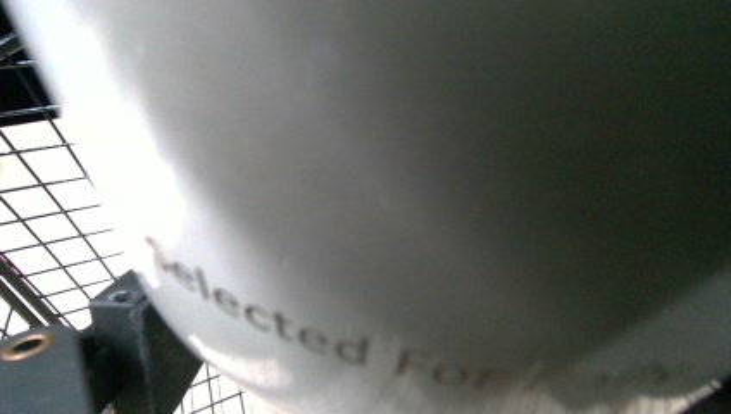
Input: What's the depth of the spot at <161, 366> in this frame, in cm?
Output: About 6.8 cm
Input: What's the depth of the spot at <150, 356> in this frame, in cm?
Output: About 6.6 cm
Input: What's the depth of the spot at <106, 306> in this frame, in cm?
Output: About 6.3 cm
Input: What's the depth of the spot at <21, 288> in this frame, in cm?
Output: About 14.3 cm
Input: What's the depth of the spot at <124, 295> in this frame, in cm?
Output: About 6.7 cm
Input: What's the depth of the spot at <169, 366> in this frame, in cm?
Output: About 7.1 cm
